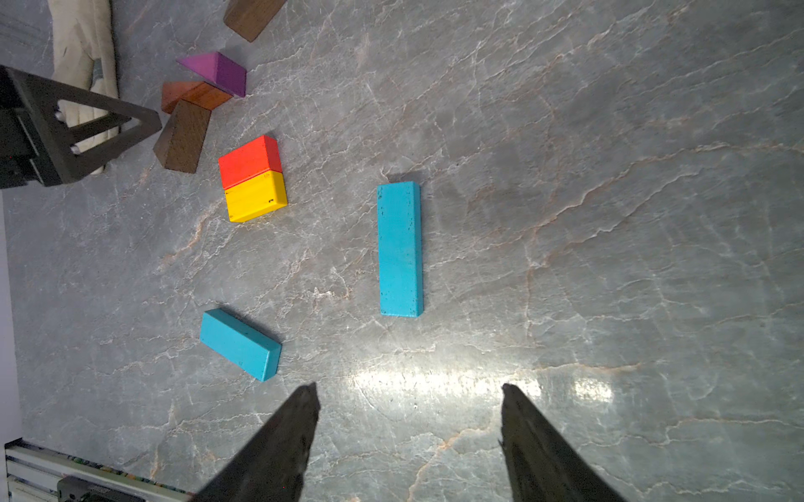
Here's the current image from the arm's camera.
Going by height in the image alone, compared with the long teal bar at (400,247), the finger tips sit lower.
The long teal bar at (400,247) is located 4.7 inches from the end effector's fingertips.
